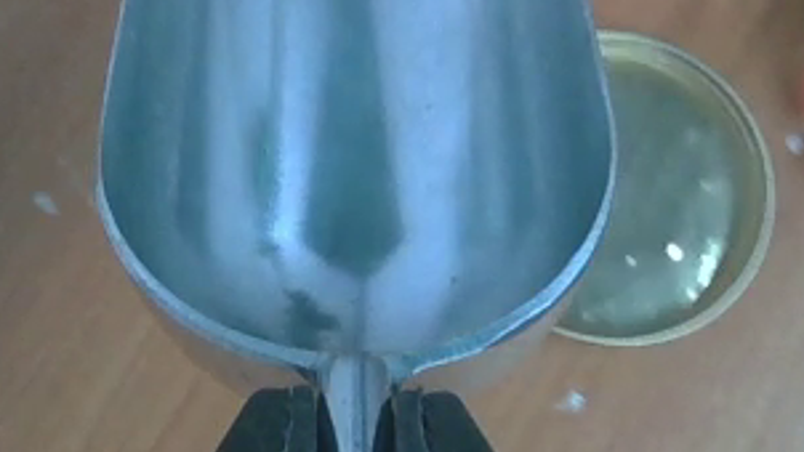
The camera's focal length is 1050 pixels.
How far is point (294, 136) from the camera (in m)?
0.113
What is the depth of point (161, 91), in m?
0.112
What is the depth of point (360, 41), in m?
0.116
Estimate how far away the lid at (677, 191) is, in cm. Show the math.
Physical span ≈ 8.0 cm
Endpoints: (655, 340), (698, 61)
Apparent span = √((698 - 655)² + (340 - 61)²) = 282 px
Depth = focal length × physical span / apparent span = 1050 × 8.0 / 282 = 29.8 cm
